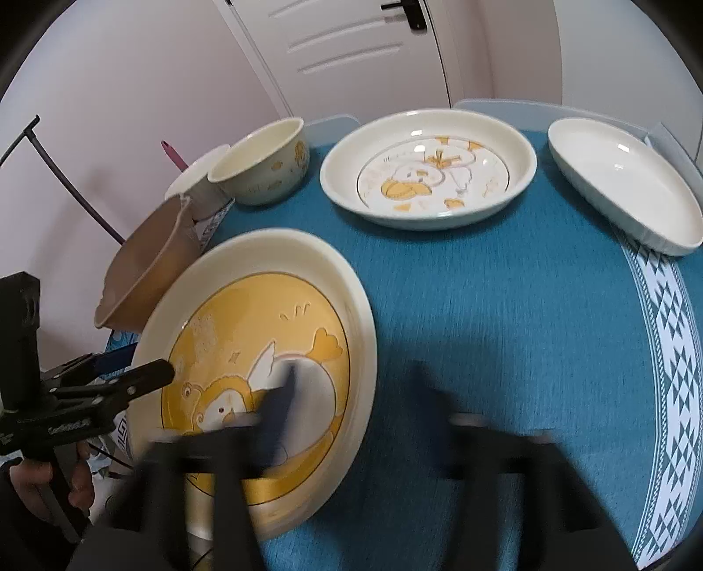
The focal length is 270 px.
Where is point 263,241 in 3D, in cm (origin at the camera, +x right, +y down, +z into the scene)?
(-5.4, -3.4, 15.8)

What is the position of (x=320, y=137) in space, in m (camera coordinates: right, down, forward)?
(-0.032, -0.169, 0.248)

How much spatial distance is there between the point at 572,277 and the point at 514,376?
0.241ft

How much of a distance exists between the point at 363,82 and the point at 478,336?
3.545ft

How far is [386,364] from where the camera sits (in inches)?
5.16

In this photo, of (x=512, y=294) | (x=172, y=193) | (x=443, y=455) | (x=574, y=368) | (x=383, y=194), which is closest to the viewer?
(x=443, y=455)

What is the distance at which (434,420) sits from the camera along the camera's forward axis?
0.076 meters

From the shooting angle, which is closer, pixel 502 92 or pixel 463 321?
pixel 463 321

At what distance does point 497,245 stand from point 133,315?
26.2 centimetres

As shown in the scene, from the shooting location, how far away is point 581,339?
0.333 ft

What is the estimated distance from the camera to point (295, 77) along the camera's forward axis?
80.9 centimetres

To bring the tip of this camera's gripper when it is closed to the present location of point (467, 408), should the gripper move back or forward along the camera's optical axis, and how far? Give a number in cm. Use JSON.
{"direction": "back", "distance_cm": 2.2}

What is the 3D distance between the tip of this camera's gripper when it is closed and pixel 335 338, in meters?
0.019

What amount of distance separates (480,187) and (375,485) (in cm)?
19.0

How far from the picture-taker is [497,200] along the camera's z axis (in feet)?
0.401

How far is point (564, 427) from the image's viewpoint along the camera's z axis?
85 mm

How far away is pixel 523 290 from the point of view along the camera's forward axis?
128mm

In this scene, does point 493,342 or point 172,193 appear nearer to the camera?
point 493,342

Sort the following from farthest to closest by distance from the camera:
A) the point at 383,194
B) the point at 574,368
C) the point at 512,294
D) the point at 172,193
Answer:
the point at 172,193 → the point at 383,194 → the point at 512,294 → the point at 574,368

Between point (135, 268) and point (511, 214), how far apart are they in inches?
14.34

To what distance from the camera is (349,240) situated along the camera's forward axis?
18.5 cm

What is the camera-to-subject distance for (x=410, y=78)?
73.8 centimetres

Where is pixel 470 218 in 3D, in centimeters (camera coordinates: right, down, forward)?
(6.6, -4.3, 13.4)

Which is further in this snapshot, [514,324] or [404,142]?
[404,142]

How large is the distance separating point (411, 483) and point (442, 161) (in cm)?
21.7

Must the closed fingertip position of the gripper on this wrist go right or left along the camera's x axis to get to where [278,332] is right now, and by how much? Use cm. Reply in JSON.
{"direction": "left", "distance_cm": 4.3}

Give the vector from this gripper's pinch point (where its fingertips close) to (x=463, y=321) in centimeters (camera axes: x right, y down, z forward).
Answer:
(5.7, -2.4, 0.2)
